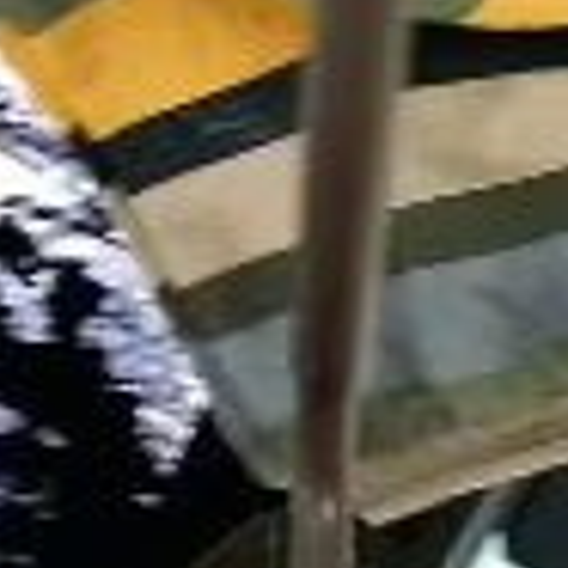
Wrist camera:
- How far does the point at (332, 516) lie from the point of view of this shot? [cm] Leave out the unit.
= 15
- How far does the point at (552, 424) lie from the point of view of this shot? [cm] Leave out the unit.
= 28
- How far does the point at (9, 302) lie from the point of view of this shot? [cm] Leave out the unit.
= 33
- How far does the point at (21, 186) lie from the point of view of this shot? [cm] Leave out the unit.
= 32
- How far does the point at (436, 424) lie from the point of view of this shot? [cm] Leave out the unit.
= 28
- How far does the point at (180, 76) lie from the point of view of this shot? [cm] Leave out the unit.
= 28
